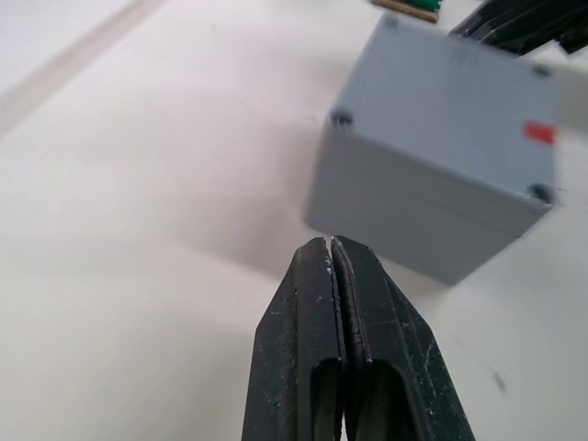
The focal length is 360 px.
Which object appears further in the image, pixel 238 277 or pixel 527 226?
pixel 238 277

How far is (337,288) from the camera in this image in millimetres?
72

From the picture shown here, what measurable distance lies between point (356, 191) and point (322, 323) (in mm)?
70

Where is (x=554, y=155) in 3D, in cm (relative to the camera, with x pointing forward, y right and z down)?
(11.2, 8.1, -2.0)

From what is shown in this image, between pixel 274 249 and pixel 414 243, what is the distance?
2.10 inches

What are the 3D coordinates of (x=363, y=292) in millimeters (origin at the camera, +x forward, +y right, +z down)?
(67, 13, 14)

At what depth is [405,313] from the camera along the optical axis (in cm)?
6.5

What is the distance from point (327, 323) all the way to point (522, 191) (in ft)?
0.251

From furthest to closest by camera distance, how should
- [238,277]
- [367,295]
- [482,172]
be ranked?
[238,277] > [482,172] > [367,295]

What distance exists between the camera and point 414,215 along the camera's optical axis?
0.401 feet

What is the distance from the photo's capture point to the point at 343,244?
0.083m

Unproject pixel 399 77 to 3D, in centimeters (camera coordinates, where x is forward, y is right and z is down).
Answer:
(12.5, 3.6, -4.9)

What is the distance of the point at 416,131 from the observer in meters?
0.110

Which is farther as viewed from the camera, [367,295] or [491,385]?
[491,385]

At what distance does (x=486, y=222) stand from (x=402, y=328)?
0.227 feet

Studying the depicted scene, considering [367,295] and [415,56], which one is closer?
[367,295]

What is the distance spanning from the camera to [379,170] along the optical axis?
11.4 cm

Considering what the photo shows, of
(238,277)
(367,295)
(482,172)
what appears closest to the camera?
(367,295)

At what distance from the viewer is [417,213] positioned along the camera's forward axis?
0.398ft

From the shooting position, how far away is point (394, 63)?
0.130 metres

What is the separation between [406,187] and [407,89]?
34mm

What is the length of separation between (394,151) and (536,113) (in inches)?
2.30

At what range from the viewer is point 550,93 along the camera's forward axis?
0.430 feet
